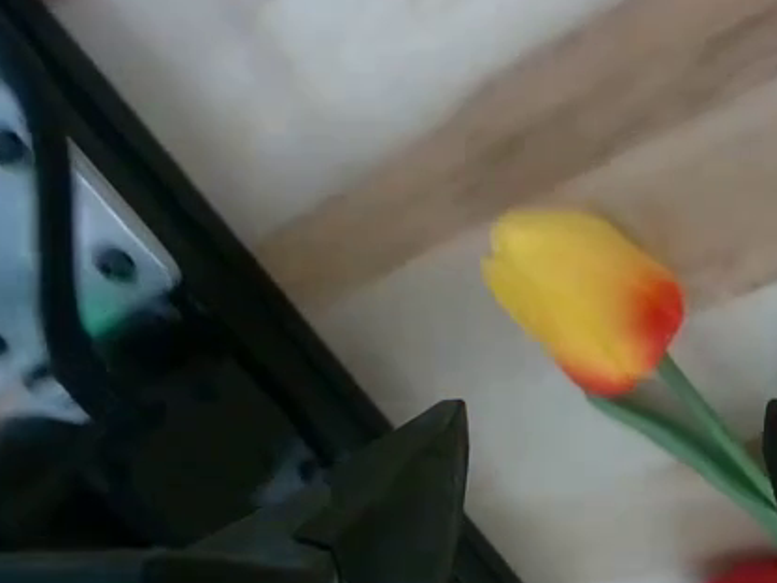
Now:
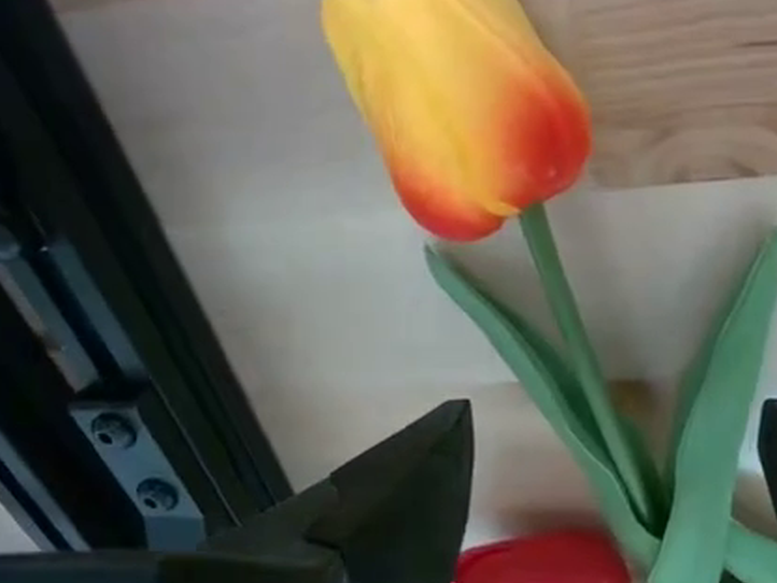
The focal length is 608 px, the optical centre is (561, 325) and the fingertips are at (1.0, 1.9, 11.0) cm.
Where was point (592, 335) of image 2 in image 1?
[723, 415]
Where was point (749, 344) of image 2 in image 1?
out of view
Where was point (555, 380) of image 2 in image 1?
[709, 454]
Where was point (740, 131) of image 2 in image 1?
out of view
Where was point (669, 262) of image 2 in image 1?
[767, 347]
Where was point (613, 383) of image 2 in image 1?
[750, 442]
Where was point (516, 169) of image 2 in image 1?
[643, 343]
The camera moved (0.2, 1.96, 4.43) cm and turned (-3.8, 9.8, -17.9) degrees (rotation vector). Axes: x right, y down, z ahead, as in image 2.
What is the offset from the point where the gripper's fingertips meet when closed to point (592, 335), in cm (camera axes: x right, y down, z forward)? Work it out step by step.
In image 1: (723, 415)
Lens distortion: small
With the camera's turn undone = (723, 415) rotated by (3.8, -9.8, 17.9) degrees = (588, 401)
Shift in y = 401 - 335 = 66 px
Pixels from centre = 401 - 325 = 76 px
Depth = (focal length · move down - pixels from centre · move ahead) / shift = (608 · 1.96 - 76 · 4.43) / 66 = (1191.68 - 336.68) / 66 = 855 / 66 = 13.0 cm
Right of the camera = (x - centre x) · depth / focal length = (592 - 561) · 13.0 / 608 = 0.7 cm
Down from the camera = (y - centre y) · depth / focal length = (335 - 325) · 13.0 / 608 = 0.2 cm
From the fingertips = (right, down, depth) - fingertips = (0.7, 0.2, 13.0) - (1.0, 1.9, 11.0) = (-0.3, -1.7, 2.0) cm
Would closing now pinch that exact spot? no
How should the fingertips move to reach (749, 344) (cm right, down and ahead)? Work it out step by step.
In image 1: out of view, so can't triangulate
Depth ≈ 12.4 cm
Right of the camera = (x - centre x) · depth / focal length = (749 - 561) · 12.4 / 608 = 3.8 cm
Down from the camera = (y - centre y) · depth / focal length = (344 - 325) · 12.4 / 608 = 0.4 cm
From the fingertips = (right, down, depth) - fingertips = (3.8, 0.4, 12.4) - (1.0, 1.9, 11.0) = (2.8, -1.5, 1.4) cm
Would closing now pinch that exact spot? no
